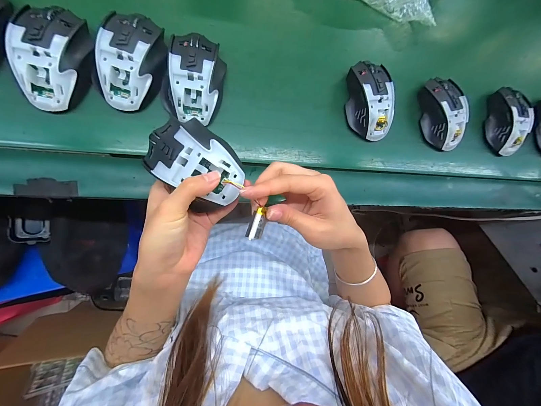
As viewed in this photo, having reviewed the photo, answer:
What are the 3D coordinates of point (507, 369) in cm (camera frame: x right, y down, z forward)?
(51.4, 36.2, 51.1)

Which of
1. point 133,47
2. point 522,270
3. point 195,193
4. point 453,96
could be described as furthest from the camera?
point 522,270

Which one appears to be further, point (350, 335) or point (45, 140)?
point (45, 140)

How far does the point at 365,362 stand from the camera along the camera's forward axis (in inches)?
8.54

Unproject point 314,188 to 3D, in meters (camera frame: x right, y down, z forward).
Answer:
(0.040, -0.013, 0.213)

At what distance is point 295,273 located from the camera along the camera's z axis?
39.3 centimetres

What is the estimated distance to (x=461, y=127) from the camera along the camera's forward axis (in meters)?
0.379

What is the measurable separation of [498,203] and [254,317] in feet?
1.548

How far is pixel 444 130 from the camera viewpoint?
374mm

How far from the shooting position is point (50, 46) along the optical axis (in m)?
0.251

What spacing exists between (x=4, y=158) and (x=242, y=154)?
0.270 meters

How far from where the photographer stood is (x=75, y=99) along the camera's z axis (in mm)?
281

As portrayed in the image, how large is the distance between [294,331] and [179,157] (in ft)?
0.703

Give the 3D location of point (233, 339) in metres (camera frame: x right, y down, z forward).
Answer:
(-0.038, 0.142, 0.245)

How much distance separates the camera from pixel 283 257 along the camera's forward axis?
18.38 inches

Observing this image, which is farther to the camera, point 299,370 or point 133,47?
point 133,47

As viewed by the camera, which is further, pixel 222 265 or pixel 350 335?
pixel 222 265

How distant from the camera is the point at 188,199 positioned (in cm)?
19.7

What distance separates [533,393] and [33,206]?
3.301 feet

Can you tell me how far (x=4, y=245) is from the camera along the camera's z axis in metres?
0.384

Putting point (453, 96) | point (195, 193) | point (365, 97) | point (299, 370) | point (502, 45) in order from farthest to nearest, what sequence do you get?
point (502, 45), point (453, 96), point (365, 97), point (299, 370), point (195, 193)

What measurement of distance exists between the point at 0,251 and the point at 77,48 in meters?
0.358

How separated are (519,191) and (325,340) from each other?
45.8cm
